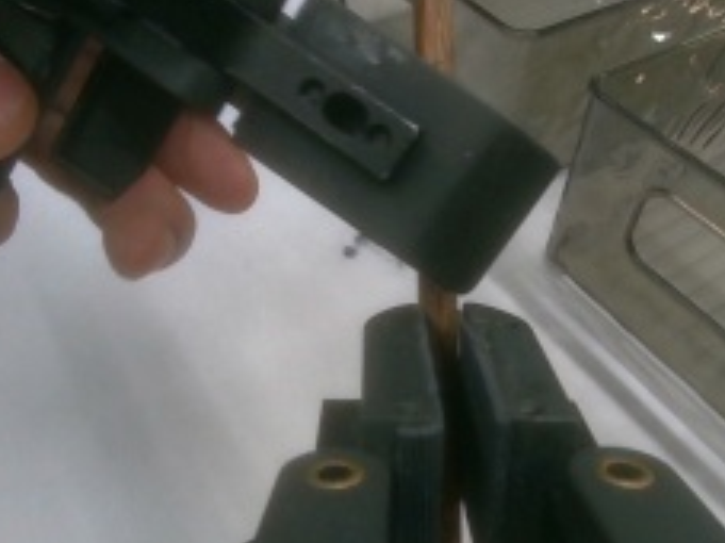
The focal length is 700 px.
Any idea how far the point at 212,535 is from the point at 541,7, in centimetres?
The distance is about 33.9 cm.

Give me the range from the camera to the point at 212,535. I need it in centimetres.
Approximately 19.6 cm.

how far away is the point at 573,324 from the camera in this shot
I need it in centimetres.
Approximately 25.1 cm.

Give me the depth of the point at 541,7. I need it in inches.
That's 15.9 in.

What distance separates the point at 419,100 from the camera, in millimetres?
Around 93 mm.

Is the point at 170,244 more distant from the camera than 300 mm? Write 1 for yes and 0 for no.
0

